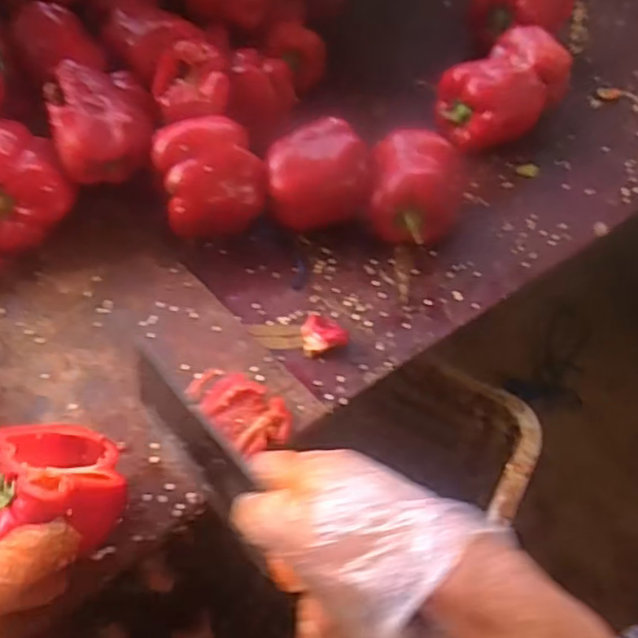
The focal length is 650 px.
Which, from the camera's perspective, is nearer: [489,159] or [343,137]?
[343,137]

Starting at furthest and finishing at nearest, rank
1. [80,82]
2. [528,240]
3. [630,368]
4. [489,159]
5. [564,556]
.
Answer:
[630,368] > [564,556] > [489,159] > [528,240] > [80,82]

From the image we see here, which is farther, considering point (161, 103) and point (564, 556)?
point (564, 556)

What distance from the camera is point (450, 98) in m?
0.65

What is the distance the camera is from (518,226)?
0.61 meters

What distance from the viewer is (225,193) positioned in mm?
540

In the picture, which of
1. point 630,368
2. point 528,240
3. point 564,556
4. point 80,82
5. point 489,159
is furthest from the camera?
point 630,368

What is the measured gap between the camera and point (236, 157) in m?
0.54

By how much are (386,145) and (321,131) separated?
0.06 meters

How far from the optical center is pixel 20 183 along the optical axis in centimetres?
50.1

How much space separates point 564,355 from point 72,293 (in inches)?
27.61

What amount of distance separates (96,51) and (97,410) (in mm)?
347

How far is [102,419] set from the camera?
45.3 cm

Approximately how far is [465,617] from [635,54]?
2.480 feet

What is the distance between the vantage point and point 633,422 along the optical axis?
0.86 metres

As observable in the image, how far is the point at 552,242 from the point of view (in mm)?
598

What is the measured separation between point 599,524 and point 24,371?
2.216ft

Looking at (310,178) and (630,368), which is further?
(630,368)

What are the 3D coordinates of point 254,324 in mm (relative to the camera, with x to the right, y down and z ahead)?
(-53, 4, 530)

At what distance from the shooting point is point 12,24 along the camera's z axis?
0.57m

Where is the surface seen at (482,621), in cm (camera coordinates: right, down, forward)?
(6.5, 12.1, 26.1)

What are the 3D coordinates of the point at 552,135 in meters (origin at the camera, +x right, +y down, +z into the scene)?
(0.248, -0.195, 0.690)

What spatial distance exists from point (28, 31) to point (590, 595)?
814 mm
